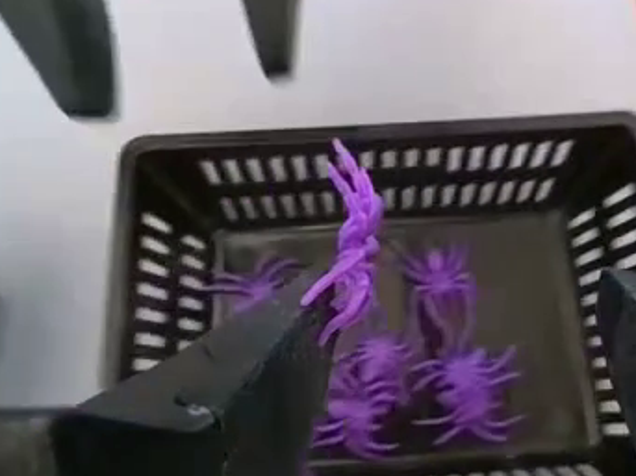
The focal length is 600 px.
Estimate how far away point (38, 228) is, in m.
0.230
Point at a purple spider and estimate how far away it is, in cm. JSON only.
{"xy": [468, 375], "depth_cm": 20.7}
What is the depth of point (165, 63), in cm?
25.5
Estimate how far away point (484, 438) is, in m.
0.201
